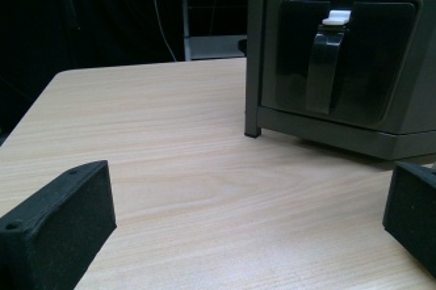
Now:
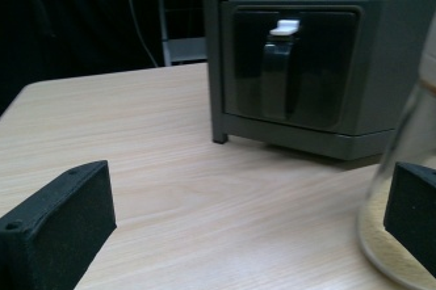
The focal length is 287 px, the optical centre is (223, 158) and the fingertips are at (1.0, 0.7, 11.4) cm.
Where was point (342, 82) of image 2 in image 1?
[392, 77]
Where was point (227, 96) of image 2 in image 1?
[265, 89]
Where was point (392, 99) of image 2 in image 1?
out of view
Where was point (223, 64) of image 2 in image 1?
[264, 57]
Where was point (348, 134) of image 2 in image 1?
[392, 132]
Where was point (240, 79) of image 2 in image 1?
[282, 71]
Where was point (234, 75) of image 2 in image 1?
[275, 68]
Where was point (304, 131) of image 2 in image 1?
[343, 128]
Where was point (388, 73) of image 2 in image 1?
out of view
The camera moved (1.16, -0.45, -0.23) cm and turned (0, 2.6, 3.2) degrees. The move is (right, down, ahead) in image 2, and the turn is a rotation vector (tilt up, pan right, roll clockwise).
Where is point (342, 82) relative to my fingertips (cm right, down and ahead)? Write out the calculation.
Match in image 1: (392, 77)
Lens distortion: small
Corrected for the turn = (392, 77) rotated by (0, -2.6, -3.2) degrees = (370, 70)
Shift in x = 370 - 342 = 28 px
Pixels from centre = 370 - 223 = 147 px
Depth = (focal length × move right - pixels from centre × move ahead) / shift = (287 × 1.16 - 147 × (-0.23)) / 28 = (332.92 - (-33.81)) / 28 = 366.73 / 28 = 13.1 cm
Right of the camera = (x - centre x) × depth / focal length = (342 - 223) × 13.1 / 287 = 5.4 cm
Down from the camera = (y - centre y) × depth / focal length = (82 - 158) × 13.1 / 287 = -3.5 cm
From the fingertips = (right, down, depth) - fingertips = (5.4, -3.5, 13.1) - (1.0, 0.7, 11.4) = (4.4, -4.2, 1.7) cm
Between the fingers? no
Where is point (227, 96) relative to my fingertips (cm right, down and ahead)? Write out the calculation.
Match in image 1: (265, 89)
Lens distortion: small
Corrected for the turn = (265, 89) rotated by (0, -2.6, -3.2) degrees = (248, 88)
Shift in x = 248 - 227 = 21 px
Pixels from centre = 248 - 223 = 25 px
Depth = (focal length × move right - pixels from centre × move ahead) / shift = (287 × 1.16 - 25 × (-0.23)) / 21 = (332.92 - (-5.75)) / 21 = 338.67 / 21 = 16.1 cm
Right of the camera = (x - centre x) × depth / focal length = (227 - 223) × 16.1 / 287 = 0.2 cm
Down from the camera = (y - centre y) × depth / focal length = (96 - 158) × 16.1 / 287 = -3.5 cm
From the fingertips = (right, down, depth) - fingertips = (0.2, -3.5, 16.1) - (1.0, 0.7, 11.4) = (-0.8, -4.2, 4.7) cm
Between the fingers? no
